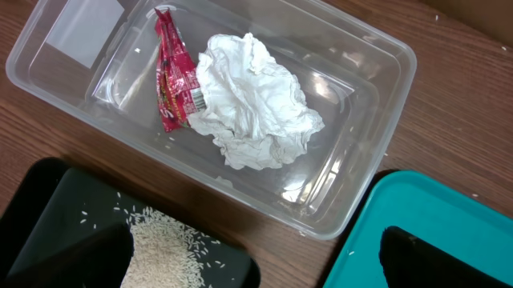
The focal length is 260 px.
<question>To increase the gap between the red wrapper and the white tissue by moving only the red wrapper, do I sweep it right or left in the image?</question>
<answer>Left.</answer>
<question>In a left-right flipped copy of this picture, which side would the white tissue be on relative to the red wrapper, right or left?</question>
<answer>Left.</answer>
